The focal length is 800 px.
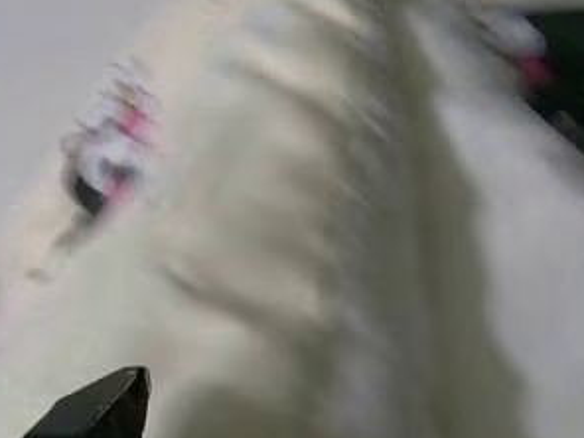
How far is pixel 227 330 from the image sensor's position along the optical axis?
154 millimetres

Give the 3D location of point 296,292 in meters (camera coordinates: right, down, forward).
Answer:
(0.001, 0.016, 0.168)

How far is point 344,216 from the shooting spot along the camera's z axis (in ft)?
0.645

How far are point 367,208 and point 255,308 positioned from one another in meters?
0.052

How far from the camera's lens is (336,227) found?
19.1cm

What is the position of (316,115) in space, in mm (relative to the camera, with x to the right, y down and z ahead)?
(7, -31, 242)

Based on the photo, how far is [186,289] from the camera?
18.0 cm

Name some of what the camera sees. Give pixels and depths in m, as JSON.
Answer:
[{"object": "quilt", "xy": [364, 421], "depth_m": 0.136}]

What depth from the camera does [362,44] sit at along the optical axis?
28.3cm

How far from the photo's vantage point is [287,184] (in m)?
0.212

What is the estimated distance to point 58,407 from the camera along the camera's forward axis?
0.099m

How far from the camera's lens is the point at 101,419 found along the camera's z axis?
92mm
